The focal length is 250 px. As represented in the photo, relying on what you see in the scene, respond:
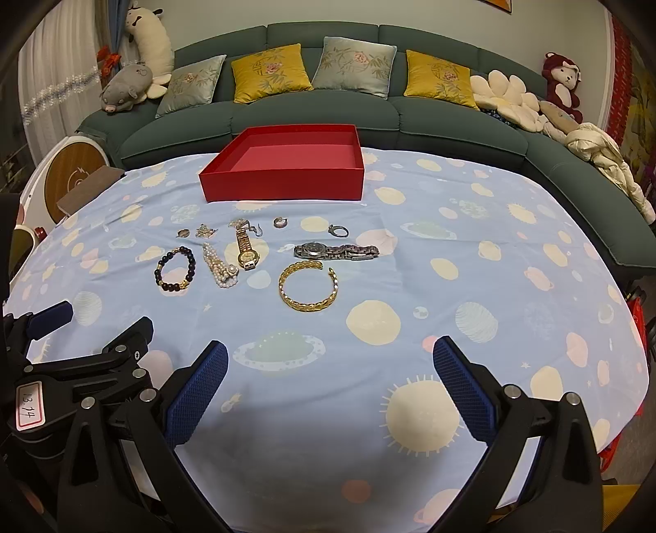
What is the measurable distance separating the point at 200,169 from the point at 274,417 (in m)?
0.486

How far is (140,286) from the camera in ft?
0.786

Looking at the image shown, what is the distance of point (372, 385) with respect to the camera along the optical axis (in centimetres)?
17.5

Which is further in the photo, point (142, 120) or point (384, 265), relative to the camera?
point (142, 120)

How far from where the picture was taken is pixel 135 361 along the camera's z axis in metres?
0.094

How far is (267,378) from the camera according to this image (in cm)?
17.9

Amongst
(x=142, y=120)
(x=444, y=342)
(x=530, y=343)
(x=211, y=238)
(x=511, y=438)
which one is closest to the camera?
(x=511, y=438)

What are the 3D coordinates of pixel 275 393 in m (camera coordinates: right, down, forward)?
(-0.040, 0.096, 0.170)

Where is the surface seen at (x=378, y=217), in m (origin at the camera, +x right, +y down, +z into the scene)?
(0.065, -0.063, 0.320)

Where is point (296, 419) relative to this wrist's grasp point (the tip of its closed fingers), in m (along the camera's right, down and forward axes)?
(-0.024, 0.074, 0.027)

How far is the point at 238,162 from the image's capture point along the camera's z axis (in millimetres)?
452

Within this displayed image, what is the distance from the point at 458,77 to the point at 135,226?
158.3cm

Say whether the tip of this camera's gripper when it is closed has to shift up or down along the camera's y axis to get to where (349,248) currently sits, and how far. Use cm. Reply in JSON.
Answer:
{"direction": "up", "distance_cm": 5.6}

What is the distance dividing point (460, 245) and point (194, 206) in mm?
390

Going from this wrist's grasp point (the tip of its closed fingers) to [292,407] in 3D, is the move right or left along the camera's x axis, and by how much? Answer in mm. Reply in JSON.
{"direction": "left", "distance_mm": 28}

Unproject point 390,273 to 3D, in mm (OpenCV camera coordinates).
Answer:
(64, 8, 254)

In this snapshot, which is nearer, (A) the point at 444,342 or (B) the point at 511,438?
(B) the point at 511,438

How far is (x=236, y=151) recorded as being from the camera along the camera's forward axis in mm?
438

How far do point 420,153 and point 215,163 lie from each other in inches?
16.13

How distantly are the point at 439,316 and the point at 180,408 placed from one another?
0.708 feet

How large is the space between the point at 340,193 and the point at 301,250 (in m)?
0.116

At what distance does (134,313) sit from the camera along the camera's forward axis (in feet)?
0.701

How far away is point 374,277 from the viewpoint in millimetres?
251

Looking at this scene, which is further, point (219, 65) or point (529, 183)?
point (219, 65)

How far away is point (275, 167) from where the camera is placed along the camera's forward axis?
0.431 m

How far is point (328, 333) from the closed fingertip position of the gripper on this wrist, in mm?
81

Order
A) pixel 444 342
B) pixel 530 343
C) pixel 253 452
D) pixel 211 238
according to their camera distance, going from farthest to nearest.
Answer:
pixel 211 238 > pixel 530 343 > pixel 253 452 > pixel 444 342
